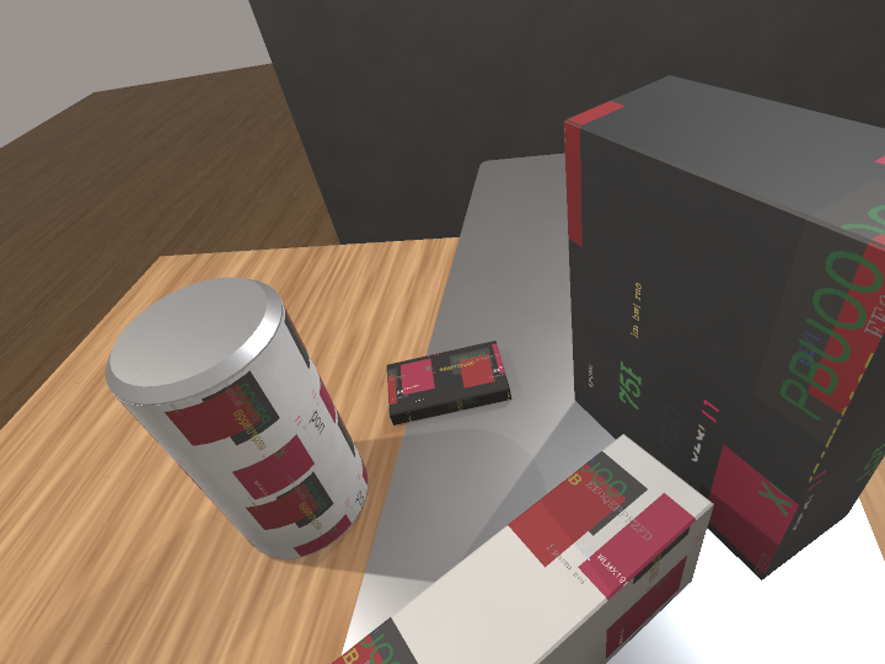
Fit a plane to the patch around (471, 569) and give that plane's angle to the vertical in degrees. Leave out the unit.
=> 90
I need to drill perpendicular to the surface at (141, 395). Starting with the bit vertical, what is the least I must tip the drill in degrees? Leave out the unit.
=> 45
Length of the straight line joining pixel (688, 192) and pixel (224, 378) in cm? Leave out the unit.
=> 15.4
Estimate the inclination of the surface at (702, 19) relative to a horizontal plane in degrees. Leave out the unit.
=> 90
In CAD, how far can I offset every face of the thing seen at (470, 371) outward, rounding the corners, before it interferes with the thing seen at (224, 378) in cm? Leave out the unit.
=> 2.6
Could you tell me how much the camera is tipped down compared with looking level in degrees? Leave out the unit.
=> 42
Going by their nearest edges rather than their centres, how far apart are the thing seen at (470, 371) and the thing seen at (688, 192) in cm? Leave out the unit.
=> 3.4
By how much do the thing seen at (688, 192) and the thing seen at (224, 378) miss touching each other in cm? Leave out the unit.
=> 11.6
